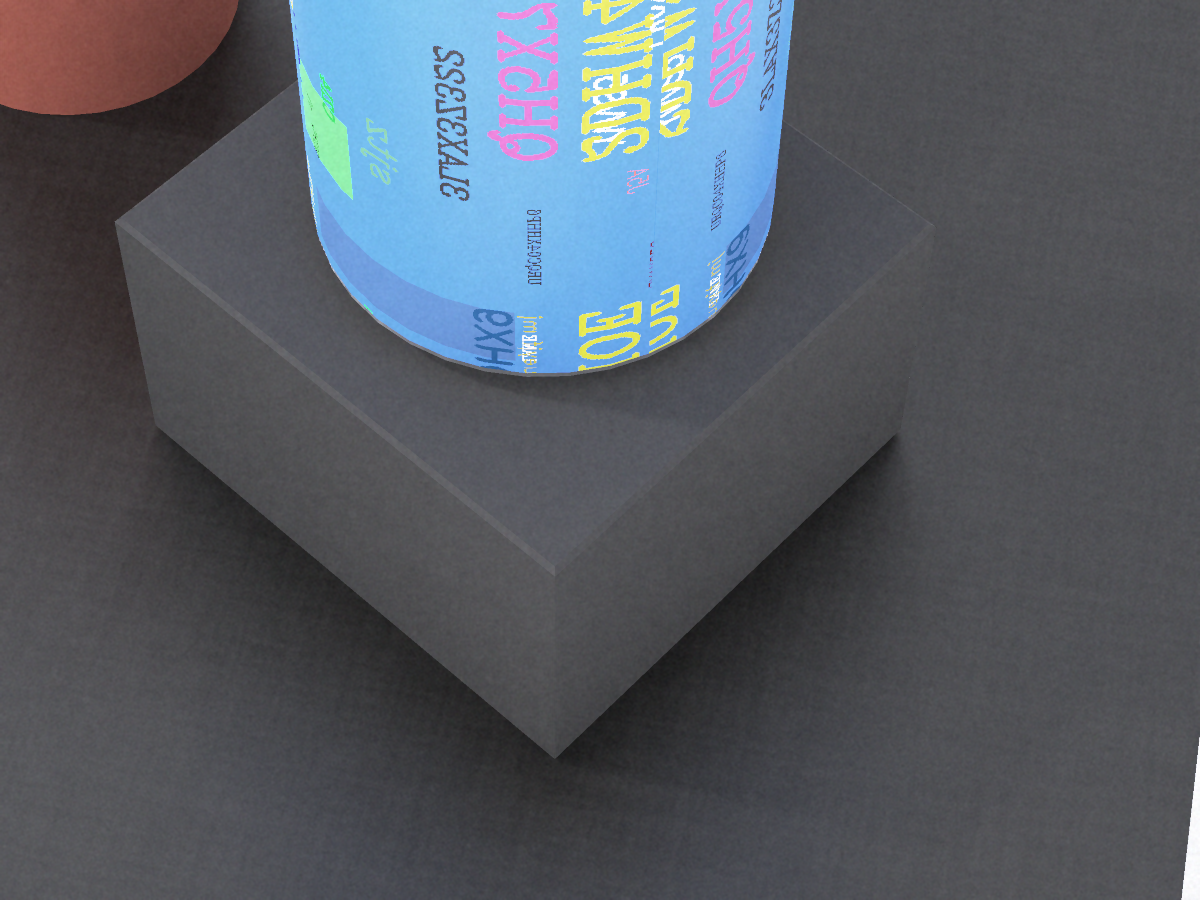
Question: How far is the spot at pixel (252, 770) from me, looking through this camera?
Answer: 0.439 metres

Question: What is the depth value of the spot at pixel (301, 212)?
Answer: 0.427 metres

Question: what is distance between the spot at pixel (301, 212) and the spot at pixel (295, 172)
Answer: 0.007 metres

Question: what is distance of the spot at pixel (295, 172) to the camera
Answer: 0.431 metres

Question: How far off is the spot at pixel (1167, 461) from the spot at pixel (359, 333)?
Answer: 0.137 metres

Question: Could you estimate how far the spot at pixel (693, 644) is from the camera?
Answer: 0.451 metres

